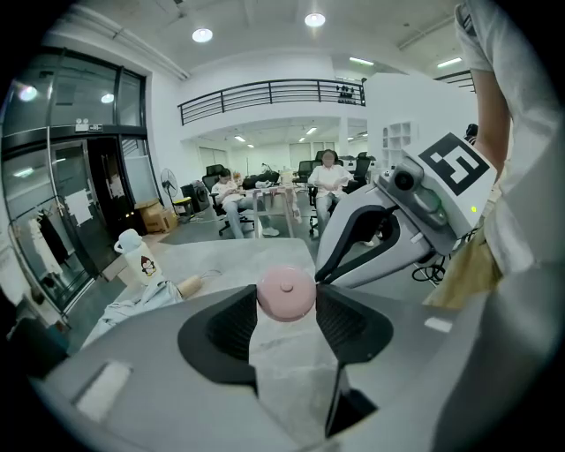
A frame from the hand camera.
Find the distance between the tape measure seen at (286, 291) and the camera. 0.09m
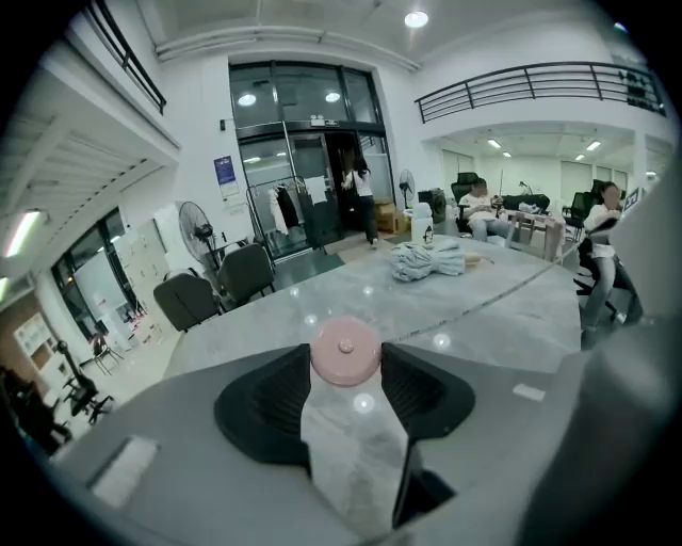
Find the distance between the point at (245, 183) and the camera. 2.25m
